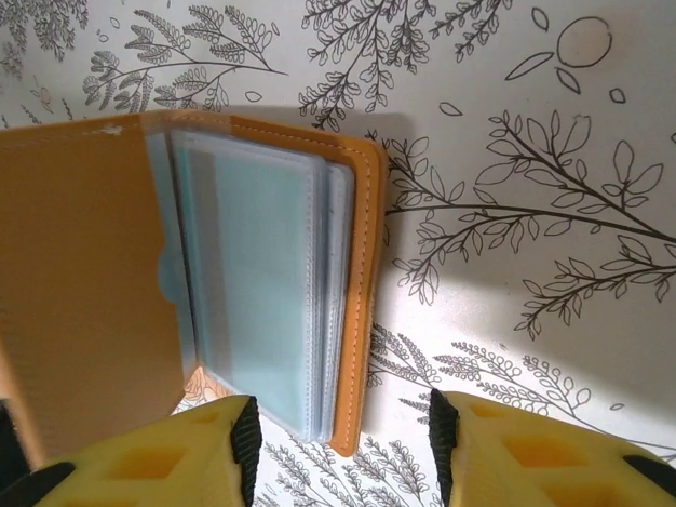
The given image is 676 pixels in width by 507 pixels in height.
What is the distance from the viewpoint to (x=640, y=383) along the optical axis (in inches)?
3.59

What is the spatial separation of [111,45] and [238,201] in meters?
0.09

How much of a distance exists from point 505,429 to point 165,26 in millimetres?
150

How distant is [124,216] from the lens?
0.12 metres

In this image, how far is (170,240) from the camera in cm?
13.7

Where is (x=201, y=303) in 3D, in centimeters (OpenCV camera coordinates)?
(-4.8, 1.7, 14.7)

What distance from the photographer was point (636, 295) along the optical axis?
0.09 meters

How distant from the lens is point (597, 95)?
0.08m

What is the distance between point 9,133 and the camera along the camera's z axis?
0.09 metres

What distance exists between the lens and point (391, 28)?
9.7 centimetres

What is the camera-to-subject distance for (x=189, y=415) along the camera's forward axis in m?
0.08

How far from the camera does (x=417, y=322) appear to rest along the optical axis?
0.391 feet

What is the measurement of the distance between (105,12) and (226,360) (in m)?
0.13

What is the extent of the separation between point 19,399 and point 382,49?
12.3 centimetres

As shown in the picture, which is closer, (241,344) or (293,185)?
(293,185)

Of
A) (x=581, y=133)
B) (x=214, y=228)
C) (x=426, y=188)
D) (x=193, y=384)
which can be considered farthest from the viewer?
(x=193, y=384)

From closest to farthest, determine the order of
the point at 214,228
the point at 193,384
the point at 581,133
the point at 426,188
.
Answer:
the point at 581,133
the point at 426,188
the point at 214,228
the point at 193,384

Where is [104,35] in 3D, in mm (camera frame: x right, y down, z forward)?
(-88, -82, 157)

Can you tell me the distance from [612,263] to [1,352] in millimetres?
137

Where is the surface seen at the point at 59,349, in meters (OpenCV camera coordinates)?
(-0.073, 0.025, 0.109)

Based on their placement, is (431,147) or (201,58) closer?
(431,147)

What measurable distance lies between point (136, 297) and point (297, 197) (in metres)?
0.06
